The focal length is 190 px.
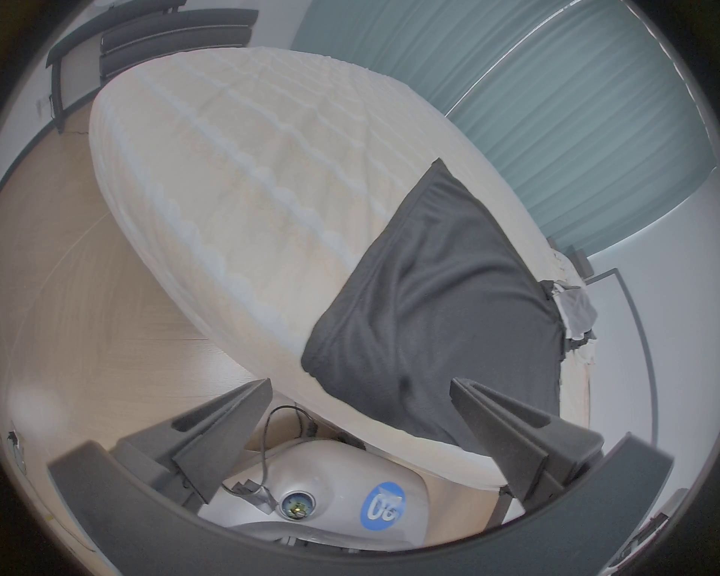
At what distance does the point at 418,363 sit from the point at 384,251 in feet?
0.326

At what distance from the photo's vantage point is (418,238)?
200 millimetres

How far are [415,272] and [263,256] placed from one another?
0.130 m

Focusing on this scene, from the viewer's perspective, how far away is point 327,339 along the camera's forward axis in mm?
124

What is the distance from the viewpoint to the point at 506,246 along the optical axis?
1.132ft

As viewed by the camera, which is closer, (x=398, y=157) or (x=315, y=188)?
(x=315, y=188)

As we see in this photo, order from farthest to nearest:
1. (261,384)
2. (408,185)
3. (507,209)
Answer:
1. (507,209)
2. (408,185)
3. (261,384)

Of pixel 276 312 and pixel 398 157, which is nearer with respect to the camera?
pixel 276 312

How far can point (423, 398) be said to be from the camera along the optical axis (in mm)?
139

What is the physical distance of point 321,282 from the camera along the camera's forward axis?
13.5cm

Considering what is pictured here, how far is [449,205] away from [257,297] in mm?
291

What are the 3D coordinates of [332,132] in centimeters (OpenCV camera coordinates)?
(-3.4, -20.0, 20.9)

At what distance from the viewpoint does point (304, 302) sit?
0.126 meters

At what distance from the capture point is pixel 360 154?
0.711 ft

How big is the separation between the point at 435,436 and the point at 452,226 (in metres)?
0.250

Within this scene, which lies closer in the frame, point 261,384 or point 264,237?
point 261,384

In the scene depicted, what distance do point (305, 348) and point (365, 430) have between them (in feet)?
0.317

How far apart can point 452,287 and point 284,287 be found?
0.548ft

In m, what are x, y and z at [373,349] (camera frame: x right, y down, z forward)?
(0.010, 0.044, 0.134)

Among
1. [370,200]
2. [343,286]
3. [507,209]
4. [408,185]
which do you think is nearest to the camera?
[343,286]

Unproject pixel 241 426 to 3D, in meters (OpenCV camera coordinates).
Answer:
(-0.049, 0.058, 0.063)

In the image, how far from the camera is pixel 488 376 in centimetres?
18.3

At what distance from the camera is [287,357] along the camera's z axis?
0.389 feet
